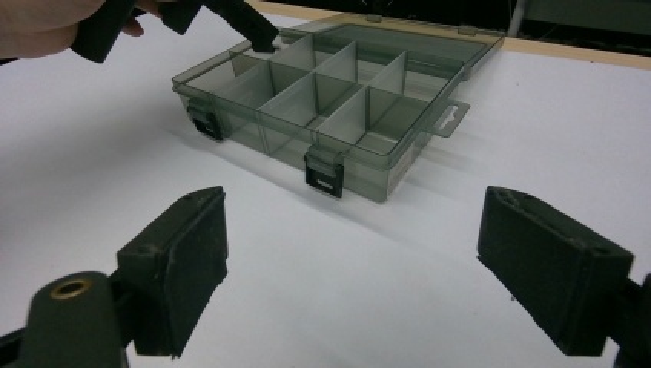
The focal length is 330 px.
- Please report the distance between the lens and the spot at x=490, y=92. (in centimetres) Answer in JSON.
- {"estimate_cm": 29.3}
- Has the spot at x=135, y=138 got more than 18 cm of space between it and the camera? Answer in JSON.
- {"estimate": true}
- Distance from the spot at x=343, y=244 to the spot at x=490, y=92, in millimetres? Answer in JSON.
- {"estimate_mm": 204}
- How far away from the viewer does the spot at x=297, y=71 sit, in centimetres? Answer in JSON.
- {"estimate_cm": 26.6}
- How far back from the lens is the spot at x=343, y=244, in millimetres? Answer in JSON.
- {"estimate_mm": 192}
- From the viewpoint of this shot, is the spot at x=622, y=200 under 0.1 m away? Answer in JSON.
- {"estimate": false}
